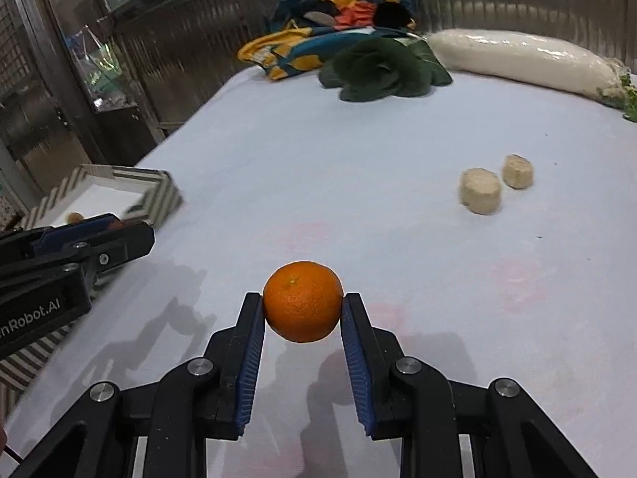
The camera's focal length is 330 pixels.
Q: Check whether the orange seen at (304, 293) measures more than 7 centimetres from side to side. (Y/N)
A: N
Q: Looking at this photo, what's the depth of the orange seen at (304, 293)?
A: About 11.4 centimetres.
